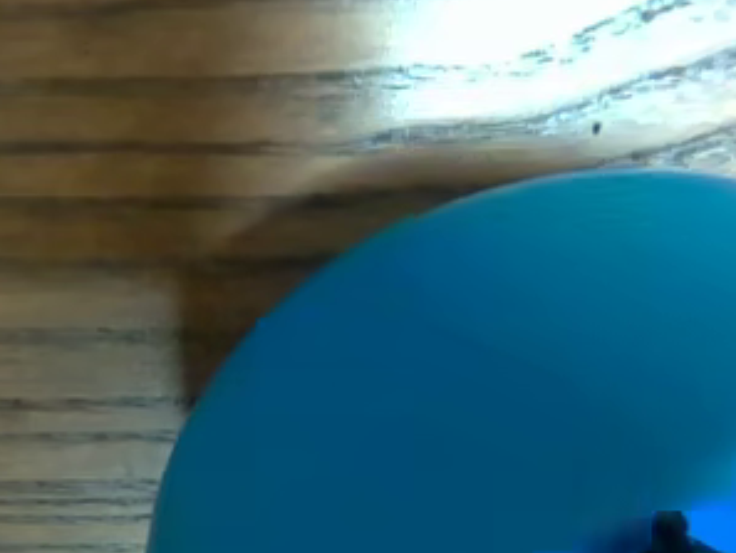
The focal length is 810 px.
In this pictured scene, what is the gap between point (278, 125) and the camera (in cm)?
8.6

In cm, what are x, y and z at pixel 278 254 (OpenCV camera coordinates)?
(-1.0, -0.3, 9.0)

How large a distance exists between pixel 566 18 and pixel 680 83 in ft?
0.047

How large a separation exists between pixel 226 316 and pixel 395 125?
0.028 metres

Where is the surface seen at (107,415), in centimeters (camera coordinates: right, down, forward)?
(-3.2, 1.7, 9.4)

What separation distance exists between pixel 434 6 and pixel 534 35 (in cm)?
1.1

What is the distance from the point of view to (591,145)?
0.090 m

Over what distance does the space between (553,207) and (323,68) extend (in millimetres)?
27

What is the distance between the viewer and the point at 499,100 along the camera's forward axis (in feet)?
0.288

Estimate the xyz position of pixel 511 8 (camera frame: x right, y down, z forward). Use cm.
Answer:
(1.4, -2.7, 8.5)

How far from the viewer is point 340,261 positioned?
0.291ft

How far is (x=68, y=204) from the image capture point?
0.086m

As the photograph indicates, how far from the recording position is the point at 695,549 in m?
0.093

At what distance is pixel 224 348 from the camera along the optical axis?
93 mm

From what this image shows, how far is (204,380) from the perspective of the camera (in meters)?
0.094

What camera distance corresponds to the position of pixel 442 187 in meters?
0.090

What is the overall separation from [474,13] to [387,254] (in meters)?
0.026

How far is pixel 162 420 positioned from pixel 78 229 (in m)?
0.025
